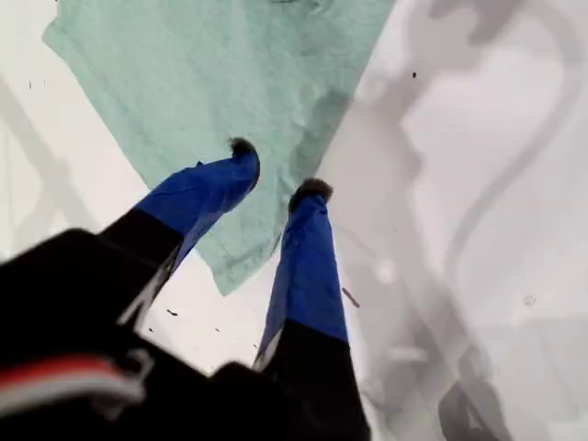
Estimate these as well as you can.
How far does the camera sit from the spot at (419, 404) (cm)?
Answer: That's 29.9 cm.
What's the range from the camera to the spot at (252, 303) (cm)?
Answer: 34.5 cm from the camera.
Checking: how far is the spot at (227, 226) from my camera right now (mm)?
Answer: 332 mm.
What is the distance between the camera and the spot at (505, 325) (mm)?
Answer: 264 mm or so.
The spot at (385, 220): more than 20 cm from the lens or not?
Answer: Yes.
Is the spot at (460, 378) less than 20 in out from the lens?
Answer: Yes.
